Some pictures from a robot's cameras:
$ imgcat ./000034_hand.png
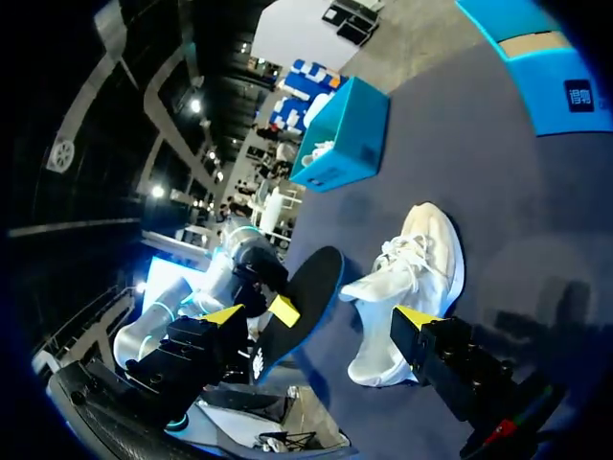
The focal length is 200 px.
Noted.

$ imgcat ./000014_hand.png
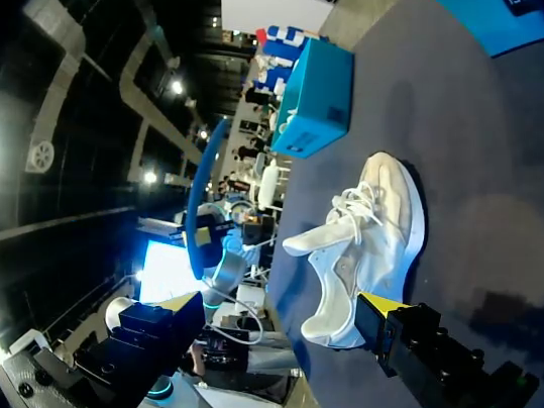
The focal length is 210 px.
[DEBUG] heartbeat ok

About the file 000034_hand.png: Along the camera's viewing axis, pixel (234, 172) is 6.32 metres out.
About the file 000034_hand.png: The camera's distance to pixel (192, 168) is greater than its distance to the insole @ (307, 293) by 5.82 metres.
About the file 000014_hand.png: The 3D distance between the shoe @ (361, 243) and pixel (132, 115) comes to 6.61 metres.
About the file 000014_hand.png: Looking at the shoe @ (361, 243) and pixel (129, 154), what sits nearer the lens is the shoe @ (361, 243).
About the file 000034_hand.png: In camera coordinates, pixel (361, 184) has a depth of 0.56 metres.
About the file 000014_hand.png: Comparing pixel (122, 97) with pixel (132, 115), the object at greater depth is pixel (132, 115).
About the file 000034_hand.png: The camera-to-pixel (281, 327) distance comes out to 0.25 metres.
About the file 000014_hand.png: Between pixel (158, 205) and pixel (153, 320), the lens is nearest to pixel (153, 320).
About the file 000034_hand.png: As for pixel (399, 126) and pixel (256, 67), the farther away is pixel (256, 67).
